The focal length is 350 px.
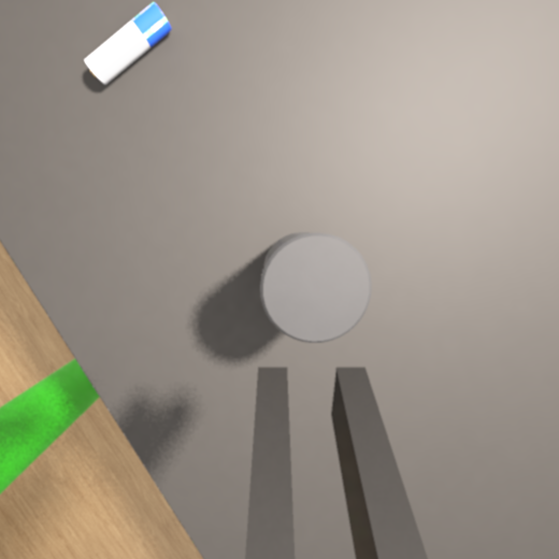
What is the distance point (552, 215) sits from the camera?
22.7cm

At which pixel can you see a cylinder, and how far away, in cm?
(314, 286), 15.0 cm

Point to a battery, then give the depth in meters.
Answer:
(128, 44), 0.194 meters

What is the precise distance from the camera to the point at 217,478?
0.808 feet

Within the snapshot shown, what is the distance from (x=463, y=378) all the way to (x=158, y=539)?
1523 mm

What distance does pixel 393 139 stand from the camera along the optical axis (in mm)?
218

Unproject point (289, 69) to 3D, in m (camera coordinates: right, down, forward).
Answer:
(0.006, -0.126, 0.211)

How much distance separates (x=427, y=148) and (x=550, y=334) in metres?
0.155

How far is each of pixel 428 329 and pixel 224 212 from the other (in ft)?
0.517

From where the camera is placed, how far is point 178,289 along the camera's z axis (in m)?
0.227

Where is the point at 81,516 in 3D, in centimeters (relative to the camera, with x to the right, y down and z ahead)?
(-73.8, 88.2, 128.3)

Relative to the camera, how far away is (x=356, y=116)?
21.5cm

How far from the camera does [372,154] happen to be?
0.717 feet

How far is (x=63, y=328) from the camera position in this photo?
0.749ft

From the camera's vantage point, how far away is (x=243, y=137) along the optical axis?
215 mm

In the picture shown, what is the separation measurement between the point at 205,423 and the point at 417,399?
0.150m
